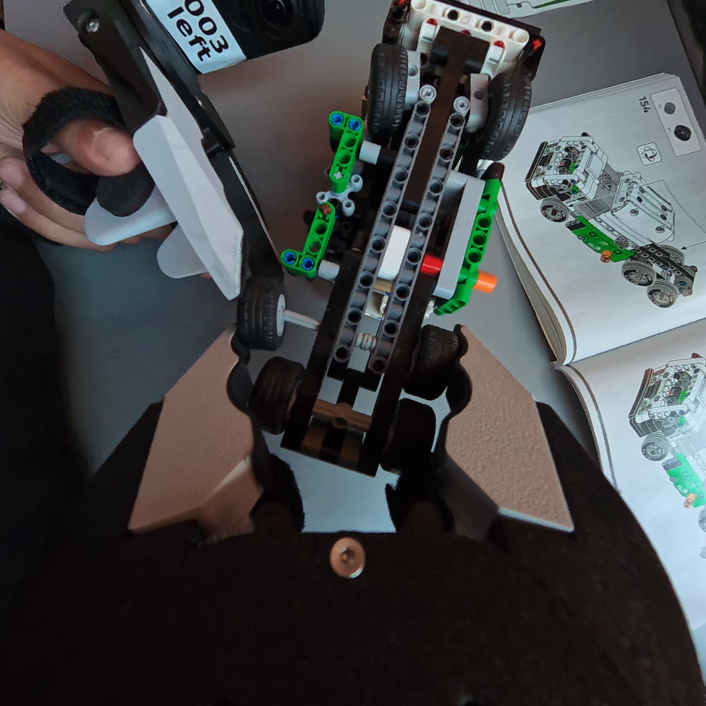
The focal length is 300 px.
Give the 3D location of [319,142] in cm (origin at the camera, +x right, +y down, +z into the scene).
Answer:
(-2.5, -15.6, 21.9)

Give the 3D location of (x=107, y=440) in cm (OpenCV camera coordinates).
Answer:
(-15.9, 5.7, 19.2)

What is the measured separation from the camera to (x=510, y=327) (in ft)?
0.70

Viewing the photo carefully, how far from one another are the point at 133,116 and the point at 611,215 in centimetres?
29.1

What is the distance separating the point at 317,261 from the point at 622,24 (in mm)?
348

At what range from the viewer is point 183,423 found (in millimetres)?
80

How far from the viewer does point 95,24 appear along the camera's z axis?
0.10 meters

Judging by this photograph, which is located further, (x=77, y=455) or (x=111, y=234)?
(x=77, y=455)

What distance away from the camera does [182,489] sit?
0.06 meters

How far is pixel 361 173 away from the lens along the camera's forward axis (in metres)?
0.13

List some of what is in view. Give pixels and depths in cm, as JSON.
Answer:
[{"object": "open instruction booklet", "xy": [610, 229], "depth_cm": 21.5}, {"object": "thin light grey axle", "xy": [302, 318], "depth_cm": 13.1}, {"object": "small black wheel", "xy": [261, 313], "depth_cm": 11.2}, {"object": "lego truck", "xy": [401, 237], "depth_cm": 12.3}, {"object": "grey table", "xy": [133, 344], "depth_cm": 19.8}]

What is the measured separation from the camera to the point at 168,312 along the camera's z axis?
202mm

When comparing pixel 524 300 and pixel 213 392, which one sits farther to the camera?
pixel 524 300

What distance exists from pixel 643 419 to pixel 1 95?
37.1 cm

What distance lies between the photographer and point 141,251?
8.05 inches

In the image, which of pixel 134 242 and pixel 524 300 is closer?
pixel 134 242

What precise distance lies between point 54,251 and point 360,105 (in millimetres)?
240

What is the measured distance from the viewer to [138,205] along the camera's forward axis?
116 millimetres
